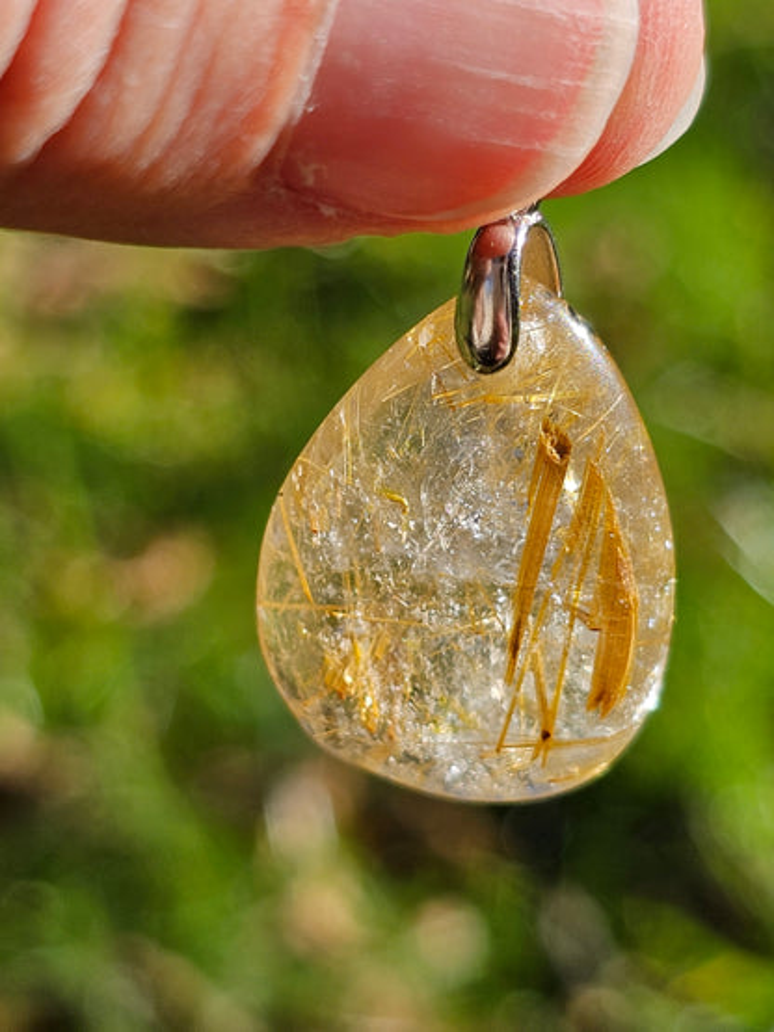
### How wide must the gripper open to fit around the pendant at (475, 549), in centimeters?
I'd estimate 1.8 cm.

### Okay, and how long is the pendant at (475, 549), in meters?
Around 0.025 m, longest side.

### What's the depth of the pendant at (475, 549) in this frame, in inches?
That's 3.5 in.

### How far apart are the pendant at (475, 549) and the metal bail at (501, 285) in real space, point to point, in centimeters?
They're about 1.1 cm apart.

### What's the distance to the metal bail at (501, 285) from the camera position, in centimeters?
I'd estimate 8.8 cm.

